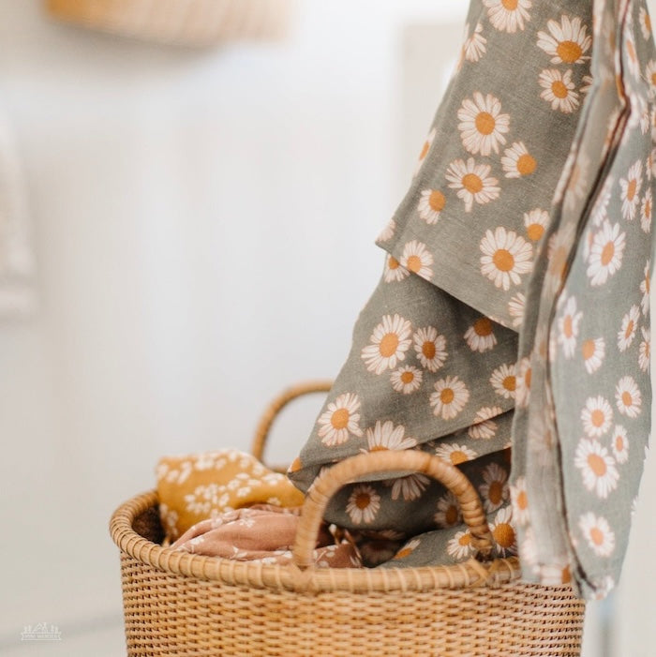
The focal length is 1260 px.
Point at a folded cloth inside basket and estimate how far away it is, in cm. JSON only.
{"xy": [261, 538], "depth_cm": 100.9}
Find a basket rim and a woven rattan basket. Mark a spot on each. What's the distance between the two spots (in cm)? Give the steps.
Basket rim: at (293, 573), depth ≈ 90.2 cm
Woven rattan basket: at (335, 595), depth ≈ 90.6 cm
Gap across the image ≈ 3.5 cm
Depth gap = 90.6 - 90.2 = 0.4 cm
Straight-line distance = √(gap across the image² + depth gap²) = √(3.5² + 0.4²) = 3.5 cm
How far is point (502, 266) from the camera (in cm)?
95.6
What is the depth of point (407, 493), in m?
1.018
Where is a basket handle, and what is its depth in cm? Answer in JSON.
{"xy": [389, 465], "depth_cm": 90.0}
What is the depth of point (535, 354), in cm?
87.2
